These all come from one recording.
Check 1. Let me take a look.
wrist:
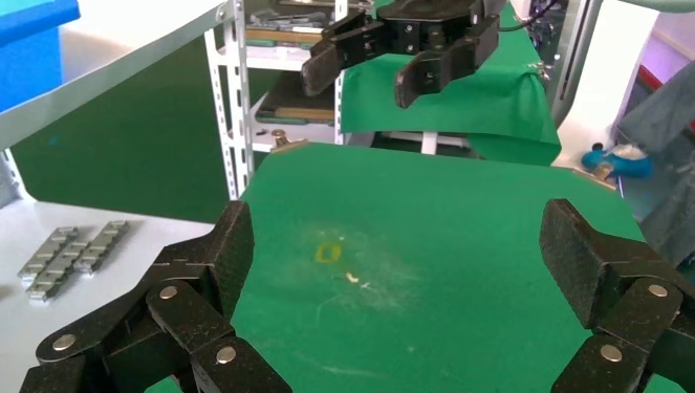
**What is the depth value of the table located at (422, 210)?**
69.0 centimeters

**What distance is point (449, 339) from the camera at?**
49.3 centimeters

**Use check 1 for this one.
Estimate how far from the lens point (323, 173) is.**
76.6 centimeters

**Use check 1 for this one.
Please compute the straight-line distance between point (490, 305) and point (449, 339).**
7.7 centimeters

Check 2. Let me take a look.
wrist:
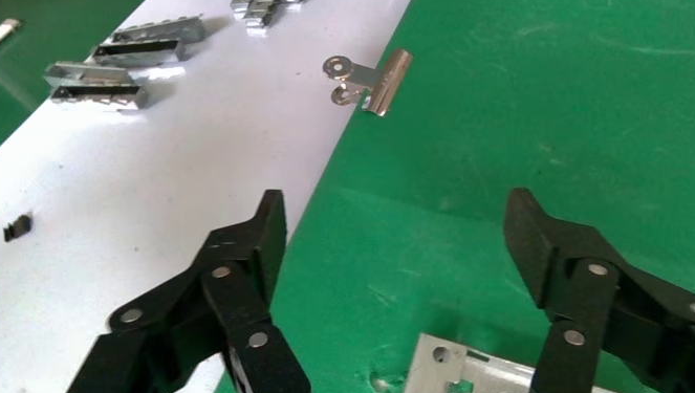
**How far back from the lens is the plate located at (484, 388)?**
22.3 centimeters

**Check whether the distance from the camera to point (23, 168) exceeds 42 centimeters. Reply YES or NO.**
YES

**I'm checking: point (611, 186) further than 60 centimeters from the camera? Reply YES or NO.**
NO

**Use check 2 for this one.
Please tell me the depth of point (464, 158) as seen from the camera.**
30.8 centimeters

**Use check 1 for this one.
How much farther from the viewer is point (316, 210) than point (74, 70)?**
23.4 centimeters

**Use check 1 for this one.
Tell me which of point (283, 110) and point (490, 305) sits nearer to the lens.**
point (490, 305)

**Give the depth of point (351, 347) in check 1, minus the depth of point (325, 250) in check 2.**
19.9 centimeters

